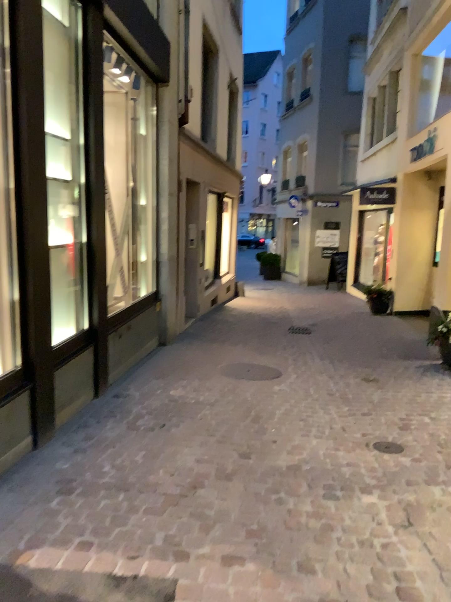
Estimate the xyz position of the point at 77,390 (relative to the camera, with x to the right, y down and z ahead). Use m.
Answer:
(-1.14, 0.75, 3.88)

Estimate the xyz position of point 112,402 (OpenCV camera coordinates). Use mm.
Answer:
(-903, 869, 4027)

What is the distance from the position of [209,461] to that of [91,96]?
9.27 feet

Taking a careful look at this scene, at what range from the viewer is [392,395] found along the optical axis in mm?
4348

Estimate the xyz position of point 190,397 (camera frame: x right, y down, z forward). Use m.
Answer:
(-0.29, 0.87, 4.22)

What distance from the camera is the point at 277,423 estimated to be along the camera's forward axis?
12.2ft

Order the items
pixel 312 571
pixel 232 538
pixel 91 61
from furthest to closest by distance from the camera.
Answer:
pixel 91 61 → pixel 232 538 → pixel 312 571

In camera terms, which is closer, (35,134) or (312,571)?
(312,571)

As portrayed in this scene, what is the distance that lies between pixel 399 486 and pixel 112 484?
5.22ft

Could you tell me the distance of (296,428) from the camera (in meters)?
3.66

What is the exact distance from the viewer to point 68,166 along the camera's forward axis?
11.1 ft

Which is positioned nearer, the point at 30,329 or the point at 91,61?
the point at 30,329

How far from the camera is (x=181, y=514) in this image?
2.41 metres

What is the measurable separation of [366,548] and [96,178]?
3.14 meters

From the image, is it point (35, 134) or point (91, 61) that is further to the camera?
point (91, 61)

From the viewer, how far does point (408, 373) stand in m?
4.88

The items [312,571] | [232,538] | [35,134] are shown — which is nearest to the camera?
[312,571]

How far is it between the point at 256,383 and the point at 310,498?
6.80 ft

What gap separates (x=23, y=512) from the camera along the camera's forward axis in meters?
2.37

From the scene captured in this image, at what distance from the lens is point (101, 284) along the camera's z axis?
4.05 metres

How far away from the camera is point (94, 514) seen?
2.36m

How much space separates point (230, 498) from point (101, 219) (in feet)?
8.14

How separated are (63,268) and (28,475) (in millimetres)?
1294
